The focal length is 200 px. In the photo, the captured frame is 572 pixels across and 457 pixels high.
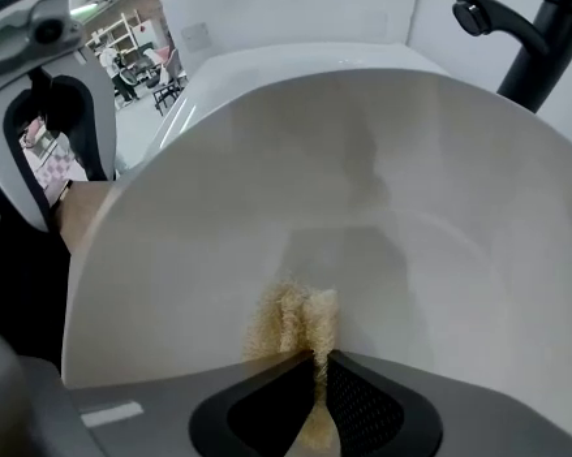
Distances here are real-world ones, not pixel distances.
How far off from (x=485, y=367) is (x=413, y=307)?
0.065 meters

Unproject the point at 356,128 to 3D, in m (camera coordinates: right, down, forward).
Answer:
(0.047, -0.073, 0.129)

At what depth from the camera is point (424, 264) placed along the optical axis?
0.381 feet

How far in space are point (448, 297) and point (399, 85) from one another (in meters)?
0.151

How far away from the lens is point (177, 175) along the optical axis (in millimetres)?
127

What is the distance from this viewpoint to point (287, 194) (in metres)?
0.156

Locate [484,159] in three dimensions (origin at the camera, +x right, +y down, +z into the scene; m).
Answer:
(0.129, -0.052, 0.091)

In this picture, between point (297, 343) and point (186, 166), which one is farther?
point (186, 166)

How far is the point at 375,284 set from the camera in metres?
0.125

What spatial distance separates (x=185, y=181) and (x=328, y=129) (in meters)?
0.104

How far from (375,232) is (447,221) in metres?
0.055

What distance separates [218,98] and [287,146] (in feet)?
0.629

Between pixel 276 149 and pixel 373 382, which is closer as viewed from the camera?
pixel 373 382

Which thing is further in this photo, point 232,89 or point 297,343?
point 232,89

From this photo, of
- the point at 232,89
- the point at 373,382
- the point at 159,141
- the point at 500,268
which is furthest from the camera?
the point at 232,89

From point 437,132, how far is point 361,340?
0.155m

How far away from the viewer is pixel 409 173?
12.7 centimetres

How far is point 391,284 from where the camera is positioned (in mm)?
121

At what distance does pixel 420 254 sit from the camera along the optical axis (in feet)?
0.392

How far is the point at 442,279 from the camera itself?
10.7 cm

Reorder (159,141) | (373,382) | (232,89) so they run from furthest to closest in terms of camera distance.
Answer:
(232,89)
(159,141)
(373,382)

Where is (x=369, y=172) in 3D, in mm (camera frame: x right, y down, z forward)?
(61, -44, 139)

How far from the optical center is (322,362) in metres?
0.093
